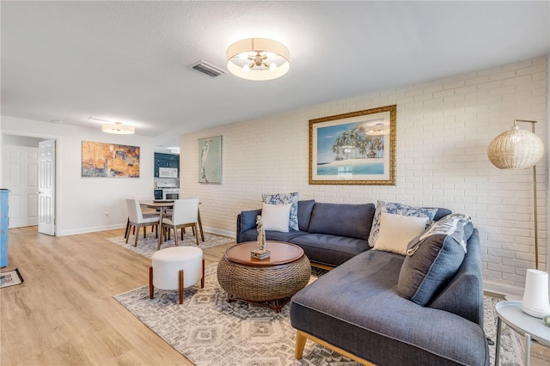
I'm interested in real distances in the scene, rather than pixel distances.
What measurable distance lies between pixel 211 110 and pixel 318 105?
1761mm

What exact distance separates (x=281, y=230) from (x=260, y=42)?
239 centimetres

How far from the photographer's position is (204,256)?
3.92m

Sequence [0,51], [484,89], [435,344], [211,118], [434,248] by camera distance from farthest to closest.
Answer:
[211,118], [484,89], [0,51], [434,248], [435,344]

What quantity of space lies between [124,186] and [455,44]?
6.83 metres

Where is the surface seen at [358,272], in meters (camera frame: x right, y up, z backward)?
(0.64, -0.68, -1.95)

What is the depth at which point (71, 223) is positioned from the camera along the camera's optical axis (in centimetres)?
550

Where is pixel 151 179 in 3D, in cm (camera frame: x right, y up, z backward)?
(-329, 10, -686)

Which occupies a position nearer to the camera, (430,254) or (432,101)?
(430,254)

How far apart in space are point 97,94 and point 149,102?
0.65 metres

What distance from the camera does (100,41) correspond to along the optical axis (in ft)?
7.10

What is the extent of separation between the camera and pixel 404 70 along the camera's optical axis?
2727 millimetres

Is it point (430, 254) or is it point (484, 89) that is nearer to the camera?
point (430, 254)

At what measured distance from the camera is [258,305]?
234 centimetres

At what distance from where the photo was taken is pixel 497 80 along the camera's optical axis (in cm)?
266

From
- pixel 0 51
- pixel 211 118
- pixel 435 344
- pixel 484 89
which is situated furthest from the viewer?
pixel 211 118

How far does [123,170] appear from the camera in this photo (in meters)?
6.33

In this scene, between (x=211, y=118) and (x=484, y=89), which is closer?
(x=484, y=89)

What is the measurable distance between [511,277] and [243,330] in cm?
270

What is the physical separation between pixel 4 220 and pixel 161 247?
2.01 m

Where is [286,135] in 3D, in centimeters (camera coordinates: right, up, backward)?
(20, 82, -441)

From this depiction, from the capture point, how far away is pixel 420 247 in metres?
1.52

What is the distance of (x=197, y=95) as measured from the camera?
3.56 meters
